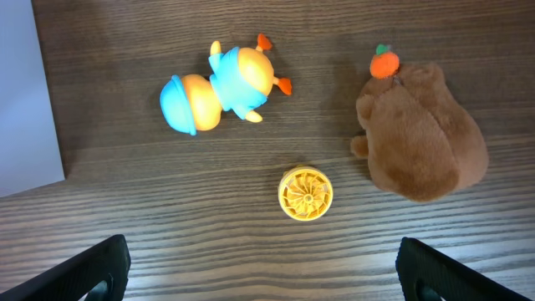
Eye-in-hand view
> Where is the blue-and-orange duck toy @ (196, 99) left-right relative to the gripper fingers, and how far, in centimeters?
5.8 centimeters to the left
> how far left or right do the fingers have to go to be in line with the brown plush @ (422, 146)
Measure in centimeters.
11.0 centimeters to the right
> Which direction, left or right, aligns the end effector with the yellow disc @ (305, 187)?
right
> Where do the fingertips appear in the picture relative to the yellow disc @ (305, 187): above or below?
below
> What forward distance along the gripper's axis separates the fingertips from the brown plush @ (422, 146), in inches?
4.0 inches
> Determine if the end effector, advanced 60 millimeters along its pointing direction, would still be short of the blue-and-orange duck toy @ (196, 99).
yes
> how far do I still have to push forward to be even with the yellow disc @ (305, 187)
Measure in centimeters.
14.2 centimeters
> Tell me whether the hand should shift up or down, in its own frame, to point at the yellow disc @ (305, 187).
down
